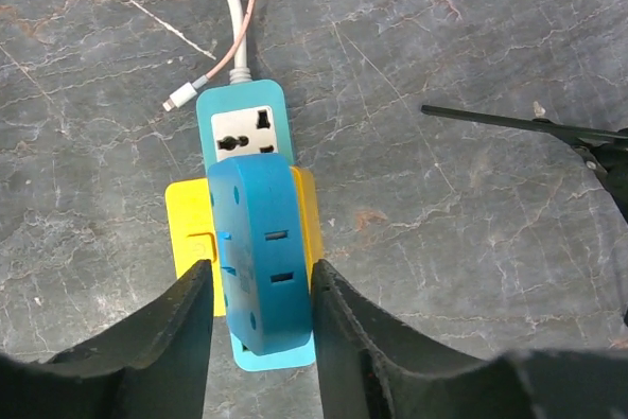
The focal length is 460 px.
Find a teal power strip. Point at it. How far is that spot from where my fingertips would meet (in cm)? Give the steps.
Where the fingertips would meet: pixel (261, 268), depth ≈ 15.0 cm
Teal power strip: pixel (239, 106), depth ≈ 24.6 cm
Forward = object depth − fingertip depth = 24.6 − 15.0 = 9.6 cm
Right of the fingertips ≈ -1.3 cm
Down from the fingertips ≈ -7.6 cm
Total distance = √(forward² + right² + down²) = √(9.6² + (-1.3)² + (-7.6)²) = 12.3 cm
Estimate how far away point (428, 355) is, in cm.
7.3
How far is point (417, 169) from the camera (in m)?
0.28
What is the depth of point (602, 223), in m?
0.28
